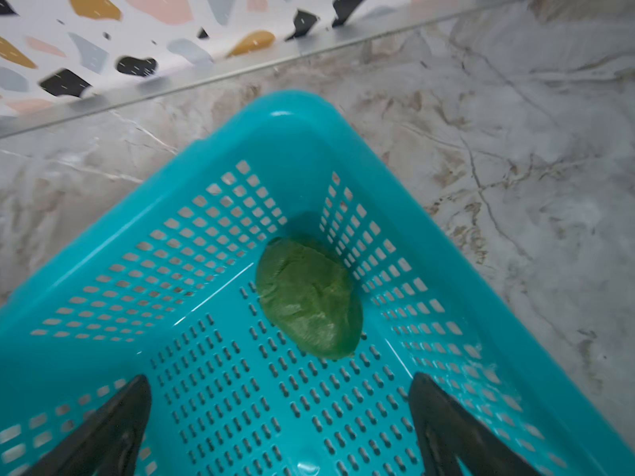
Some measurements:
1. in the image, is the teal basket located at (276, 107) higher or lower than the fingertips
In the image, the teal basket located at (276, 107) appears higher than the fingertips.
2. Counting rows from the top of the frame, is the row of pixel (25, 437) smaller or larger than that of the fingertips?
The row number is larger for pixel (25, 437).
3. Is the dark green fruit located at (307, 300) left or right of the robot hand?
Right, no doubt.
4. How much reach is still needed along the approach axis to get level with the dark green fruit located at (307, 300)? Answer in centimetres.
6 cm from the fingertips.
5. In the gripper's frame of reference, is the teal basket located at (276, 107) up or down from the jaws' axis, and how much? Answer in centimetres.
Move 8 cm up.
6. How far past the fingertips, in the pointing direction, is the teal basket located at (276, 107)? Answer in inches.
Roughly 3 in ahead of the tips.
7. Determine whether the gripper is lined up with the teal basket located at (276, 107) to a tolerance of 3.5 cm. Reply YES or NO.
NO.
